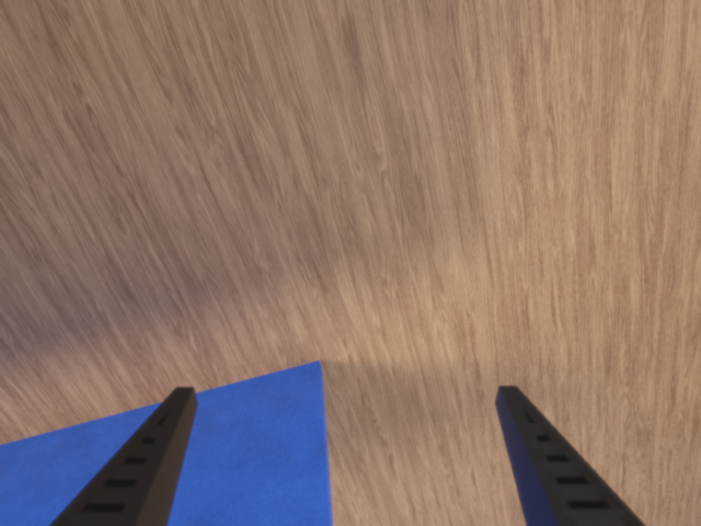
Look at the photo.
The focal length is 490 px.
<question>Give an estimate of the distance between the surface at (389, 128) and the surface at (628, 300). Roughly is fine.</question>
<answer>~56 cm.</answer>
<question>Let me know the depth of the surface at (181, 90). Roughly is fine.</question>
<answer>~67 cm.</answer>
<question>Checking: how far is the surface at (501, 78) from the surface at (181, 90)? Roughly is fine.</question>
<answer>~45 cm.</answer>
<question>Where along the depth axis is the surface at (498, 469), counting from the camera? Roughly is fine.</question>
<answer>~109 cm.</answer>
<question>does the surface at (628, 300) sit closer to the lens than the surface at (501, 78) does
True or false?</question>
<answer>False.</answer>
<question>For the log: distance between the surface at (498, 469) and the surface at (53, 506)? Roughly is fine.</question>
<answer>~85 cm.</answer>
